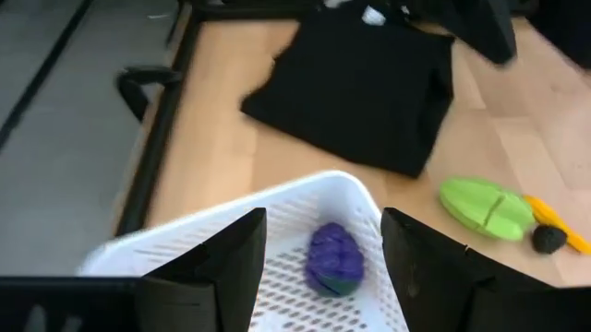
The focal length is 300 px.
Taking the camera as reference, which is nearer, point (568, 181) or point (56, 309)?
point (56, 309)

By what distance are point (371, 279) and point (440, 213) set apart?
0.107 metres

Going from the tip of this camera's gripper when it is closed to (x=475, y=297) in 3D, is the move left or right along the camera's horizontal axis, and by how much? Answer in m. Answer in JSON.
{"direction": "right", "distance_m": 0.024}

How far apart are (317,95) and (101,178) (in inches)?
51.79

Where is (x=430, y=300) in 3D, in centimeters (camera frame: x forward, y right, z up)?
(7.3, 3.3, -3.2)

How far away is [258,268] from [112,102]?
1.789 metres

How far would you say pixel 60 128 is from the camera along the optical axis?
1.460m

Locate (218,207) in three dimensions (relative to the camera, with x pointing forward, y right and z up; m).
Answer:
(0.208, -0.055, -0.027)

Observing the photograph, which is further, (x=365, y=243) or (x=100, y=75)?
(x=100, y=75)

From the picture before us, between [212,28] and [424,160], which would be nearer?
[424,160]

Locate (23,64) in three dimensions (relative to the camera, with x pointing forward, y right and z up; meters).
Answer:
(1.704, -1.580, 0.604)

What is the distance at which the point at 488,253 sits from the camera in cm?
27.2

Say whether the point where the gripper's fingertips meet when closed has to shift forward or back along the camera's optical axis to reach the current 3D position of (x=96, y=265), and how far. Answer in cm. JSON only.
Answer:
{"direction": "forward", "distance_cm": 7.7}

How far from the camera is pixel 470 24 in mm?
177

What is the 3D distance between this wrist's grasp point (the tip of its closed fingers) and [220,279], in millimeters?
56

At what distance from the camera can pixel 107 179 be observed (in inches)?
51.61

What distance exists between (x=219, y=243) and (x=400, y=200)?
25.8 cm

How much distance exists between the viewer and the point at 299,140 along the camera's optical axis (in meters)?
0.342

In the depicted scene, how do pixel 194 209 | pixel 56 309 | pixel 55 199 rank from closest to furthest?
pixel 56 309, pixel 194 209, pixel 55 199

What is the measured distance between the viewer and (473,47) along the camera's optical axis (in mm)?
179

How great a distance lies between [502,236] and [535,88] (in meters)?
0.244

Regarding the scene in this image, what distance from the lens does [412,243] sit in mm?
81

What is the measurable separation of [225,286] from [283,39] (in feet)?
1.424

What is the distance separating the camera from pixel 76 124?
147.1 centimetres

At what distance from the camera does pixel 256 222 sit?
0.089 metres

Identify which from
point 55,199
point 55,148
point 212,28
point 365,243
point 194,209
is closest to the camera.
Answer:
point 365,243

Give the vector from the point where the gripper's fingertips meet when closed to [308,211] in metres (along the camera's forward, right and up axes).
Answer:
(0.142, -0.001, -0.017)
